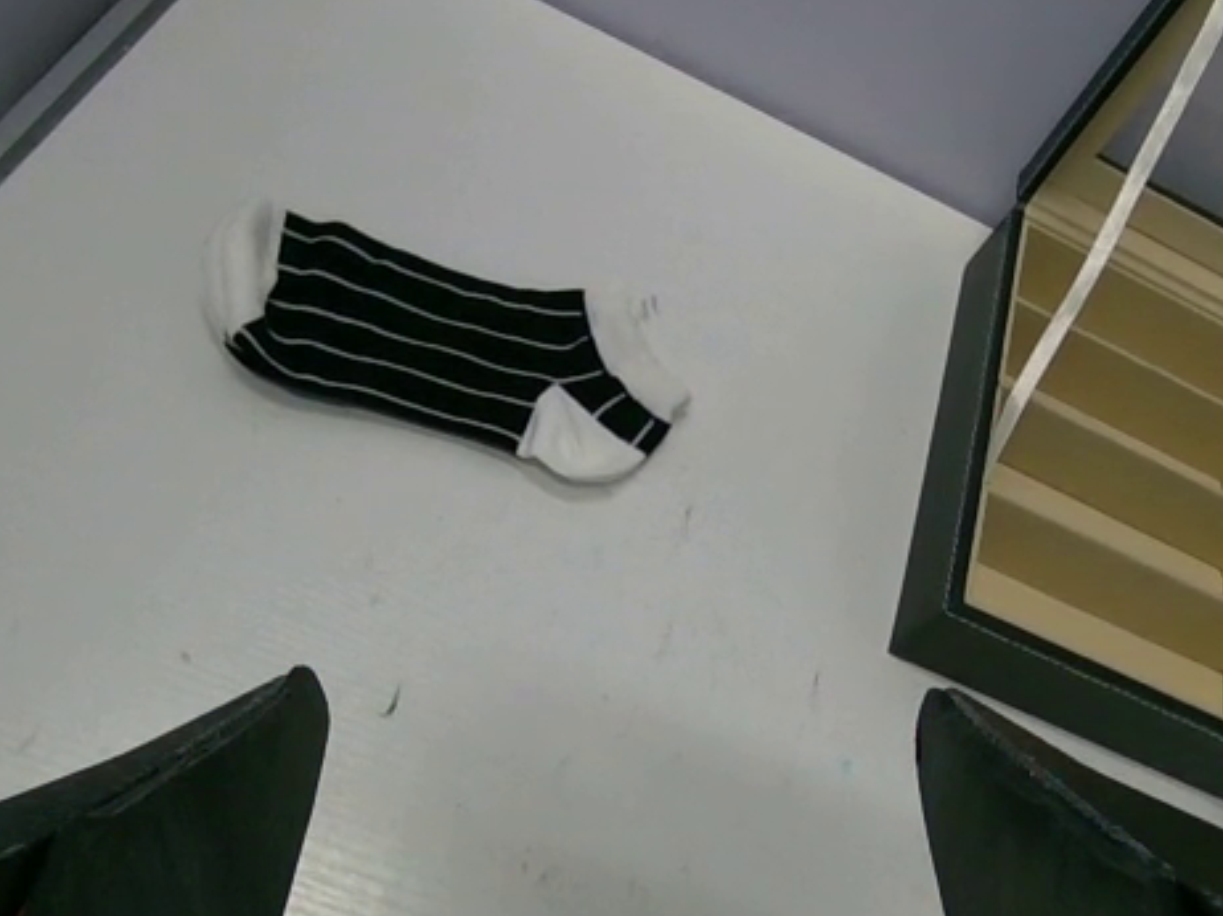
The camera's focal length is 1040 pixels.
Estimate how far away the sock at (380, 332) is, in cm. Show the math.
True size ≈ 19.1 cm
Opposite edges: (208, 289), (680, 407)
Size in the image = √((680 − 208)² + (407 − 289)²) = 487 px
Distance from the camera = focal length × true size / size in the image = 1040 × 19.1 / 487 = 40.8 cm
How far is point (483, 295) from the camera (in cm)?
43.7
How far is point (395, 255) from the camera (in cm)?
42.8
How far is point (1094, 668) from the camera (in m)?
0.410
